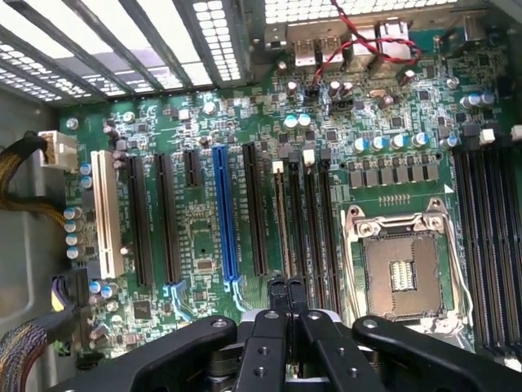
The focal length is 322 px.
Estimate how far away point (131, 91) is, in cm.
21.8
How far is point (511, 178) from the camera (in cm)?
21.4
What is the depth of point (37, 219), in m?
0.208
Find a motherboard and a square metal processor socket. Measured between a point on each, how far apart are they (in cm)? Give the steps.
Motherboard: pixel (245, 163), depth: about 21.5 cm
Square metal processor socket: pixel (401, 263), depth: about 21.8 cm
Offset across the image: about 12.6 cm
Depth offset = 21.8 - 21.5 = 0.3 cm
Total distance = sqrt(offset across the image^2 + depth offset^2) = sqrt(12.6^2 + 0.3^2) = 12.6 cm
